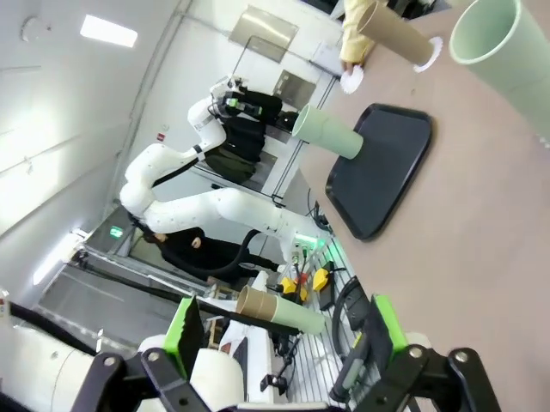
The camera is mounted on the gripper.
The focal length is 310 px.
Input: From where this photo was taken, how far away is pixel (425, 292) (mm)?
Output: Roughly 362 millimetres from the viewpoint.
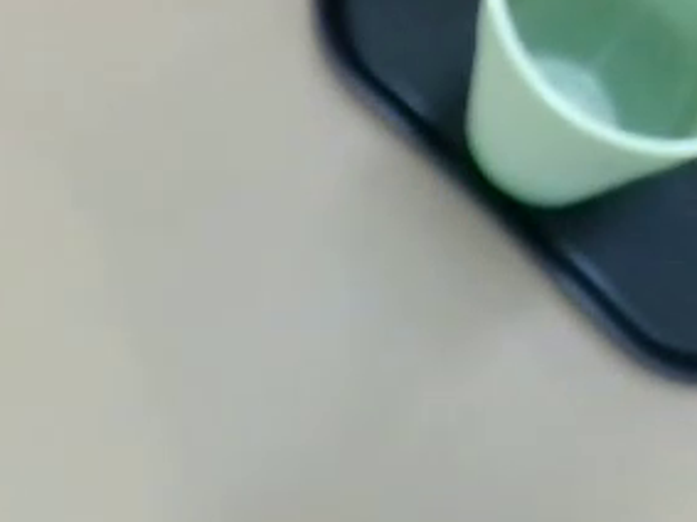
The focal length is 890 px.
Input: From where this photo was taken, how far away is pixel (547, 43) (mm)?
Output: Roughly 352 millimetres from the viewpoint.
